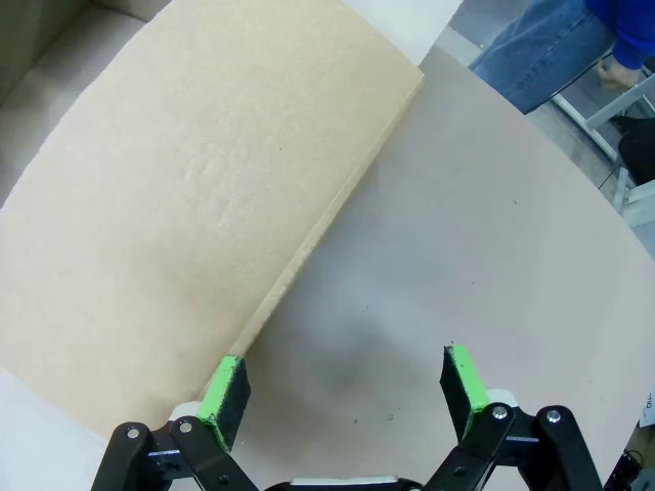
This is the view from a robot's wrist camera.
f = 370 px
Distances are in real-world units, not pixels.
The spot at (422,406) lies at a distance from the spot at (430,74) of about 28.7 cm.
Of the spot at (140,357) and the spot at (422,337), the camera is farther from the spot at (422,337).
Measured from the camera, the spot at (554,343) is 28.2 cm away.
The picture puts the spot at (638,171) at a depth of 126.2 cm.
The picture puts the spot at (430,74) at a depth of 30.7 cm.
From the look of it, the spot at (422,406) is 25.9 cm from the camera.
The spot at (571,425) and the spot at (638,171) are 186.5 cm apart.
